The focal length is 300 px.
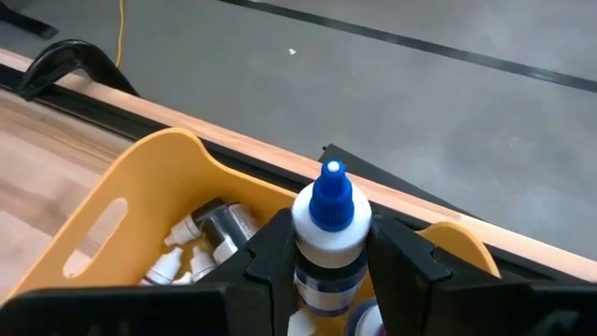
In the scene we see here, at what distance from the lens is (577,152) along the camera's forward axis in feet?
4.03

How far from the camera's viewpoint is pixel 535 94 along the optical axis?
1.38 meters

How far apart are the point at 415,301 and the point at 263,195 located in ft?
0.46

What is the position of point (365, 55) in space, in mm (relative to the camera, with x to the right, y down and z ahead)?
(316, -582, 1539)

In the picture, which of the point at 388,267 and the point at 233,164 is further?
the point at 233,164

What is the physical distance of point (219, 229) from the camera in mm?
193

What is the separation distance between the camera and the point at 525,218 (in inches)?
43.81

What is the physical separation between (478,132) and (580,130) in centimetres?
42.8

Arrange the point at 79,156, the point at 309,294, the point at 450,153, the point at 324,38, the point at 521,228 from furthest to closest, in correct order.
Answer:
the point at 324,38 > the point at 450,153 > the point at 521,228 > the point at 79,156 > the point at 309,294

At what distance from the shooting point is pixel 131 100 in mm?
285

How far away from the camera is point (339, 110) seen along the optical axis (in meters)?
1.38

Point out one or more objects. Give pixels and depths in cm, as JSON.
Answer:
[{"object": "yellow bin", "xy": [140, 202], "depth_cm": 18.3}, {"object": "blue-capped food coloring bottle", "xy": [330, 232], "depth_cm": 9.4}]

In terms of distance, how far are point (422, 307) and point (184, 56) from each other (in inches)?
69.77

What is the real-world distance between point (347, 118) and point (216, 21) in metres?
0.99

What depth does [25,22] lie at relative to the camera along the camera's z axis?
1.71 metres

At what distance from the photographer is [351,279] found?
108mm

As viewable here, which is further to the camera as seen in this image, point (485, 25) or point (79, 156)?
point (485, 25)

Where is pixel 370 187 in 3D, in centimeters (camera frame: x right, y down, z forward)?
(5.2, 1.4, 23.5)
